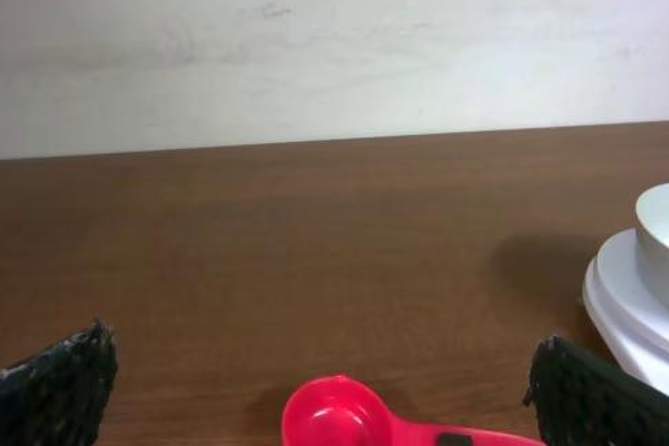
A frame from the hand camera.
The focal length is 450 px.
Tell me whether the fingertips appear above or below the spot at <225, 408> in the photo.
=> above
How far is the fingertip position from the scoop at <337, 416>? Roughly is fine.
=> 7 inches
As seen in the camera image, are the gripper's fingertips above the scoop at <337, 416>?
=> yes
